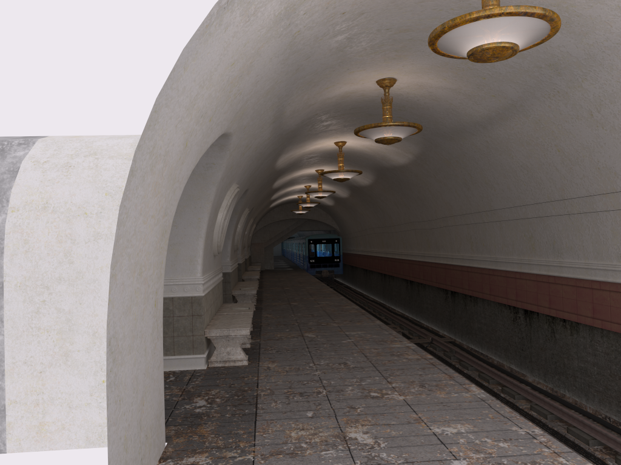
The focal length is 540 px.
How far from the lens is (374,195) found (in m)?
18.9

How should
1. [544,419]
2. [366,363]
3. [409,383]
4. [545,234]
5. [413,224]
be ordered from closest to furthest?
[409,383] → [366,363] → [544,419] → [545,234] → [413,224]

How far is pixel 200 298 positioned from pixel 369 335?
3370 millimetres

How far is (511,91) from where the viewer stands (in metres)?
7.26

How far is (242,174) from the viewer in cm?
900

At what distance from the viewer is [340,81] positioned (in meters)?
7.53

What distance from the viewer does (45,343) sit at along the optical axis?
4.43 metres

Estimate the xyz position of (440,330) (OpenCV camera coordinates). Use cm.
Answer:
(364, 274, 1507)

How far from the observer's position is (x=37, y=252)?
4.46 m

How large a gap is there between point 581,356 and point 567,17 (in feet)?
17.5

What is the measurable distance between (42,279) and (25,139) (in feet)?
5.16

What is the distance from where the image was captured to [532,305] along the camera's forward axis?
9.63 metres

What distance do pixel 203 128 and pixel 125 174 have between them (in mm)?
914

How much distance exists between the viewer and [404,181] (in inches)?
583

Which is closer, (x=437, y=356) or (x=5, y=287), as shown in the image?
(x=5, y=287)

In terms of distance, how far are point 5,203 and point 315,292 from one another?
44.6 feet

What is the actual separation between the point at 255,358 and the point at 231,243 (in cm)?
578

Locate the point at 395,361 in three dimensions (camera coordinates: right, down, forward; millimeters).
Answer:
(1153, 1744, 7280)

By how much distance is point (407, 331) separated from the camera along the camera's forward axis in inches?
612

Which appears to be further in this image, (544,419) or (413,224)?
(413,224)

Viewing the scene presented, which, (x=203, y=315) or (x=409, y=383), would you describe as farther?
(x=203, y=315)

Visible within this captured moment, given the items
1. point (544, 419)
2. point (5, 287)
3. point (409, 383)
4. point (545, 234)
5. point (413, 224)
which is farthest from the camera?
point (413, 224)

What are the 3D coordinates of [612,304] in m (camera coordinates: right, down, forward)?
(4.15, 0.99, 7.40)
